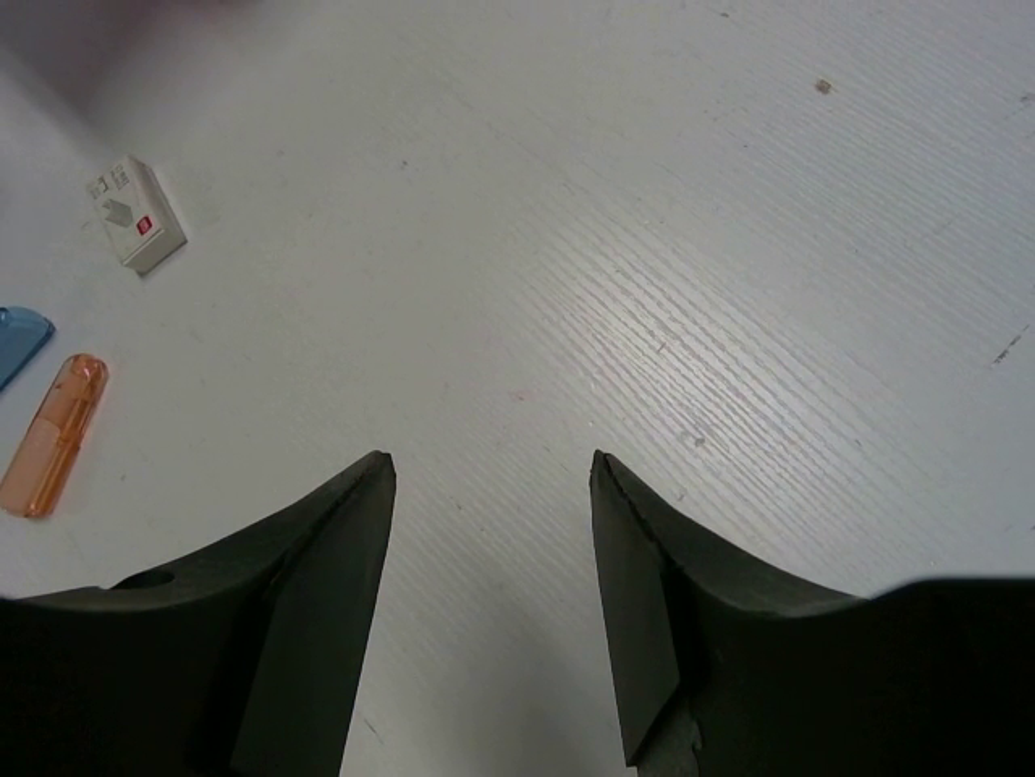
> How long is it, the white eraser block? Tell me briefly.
I'd say 57 mm.
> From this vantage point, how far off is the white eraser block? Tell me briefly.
It's roughly 320 mm from the lens.
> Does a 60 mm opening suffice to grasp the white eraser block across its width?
yes
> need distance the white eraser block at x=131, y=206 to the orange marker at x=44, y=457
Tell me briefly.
Somewhere around 133 mm.
